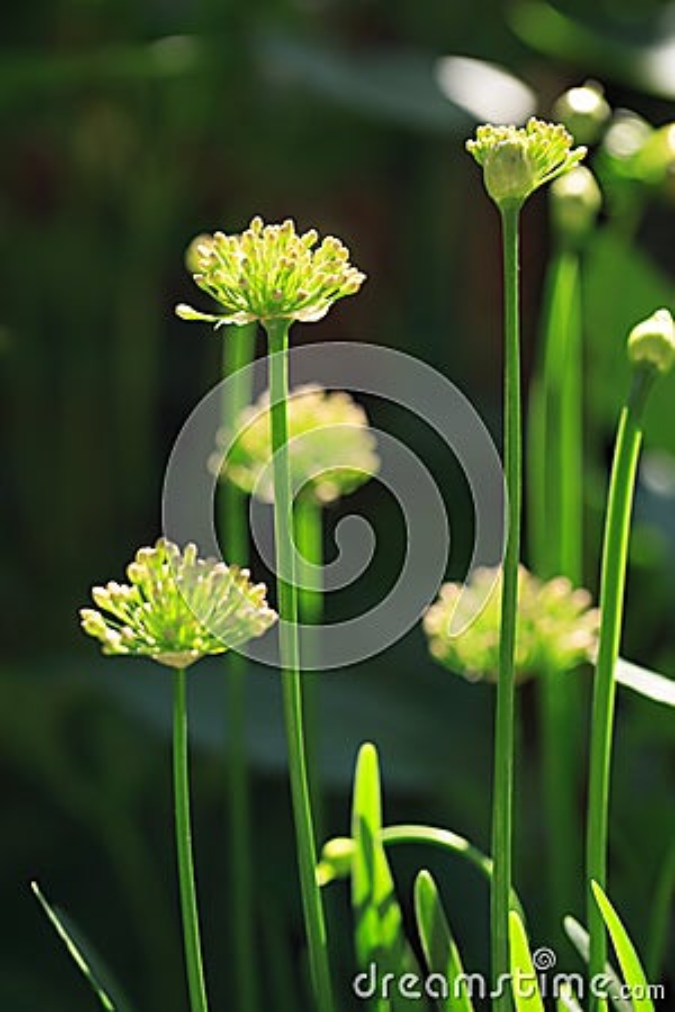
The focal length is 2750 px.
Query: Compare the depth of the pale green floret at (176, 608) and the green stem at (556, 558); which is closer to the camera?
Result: The pale green floret.
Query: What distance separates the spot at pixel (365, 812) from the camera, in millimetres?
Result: 623 millimetres.
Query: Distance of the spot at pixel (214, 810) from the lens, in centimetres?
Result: 100.4 centimetres.
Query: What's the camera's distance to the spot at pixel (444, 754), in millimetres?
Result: 932 millimetres.
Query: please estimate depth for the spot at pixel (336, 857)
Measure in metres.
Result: 0.659 metres.
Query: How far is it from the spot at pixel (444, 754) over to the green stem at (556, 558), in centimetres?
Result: 15.1 centimetres.
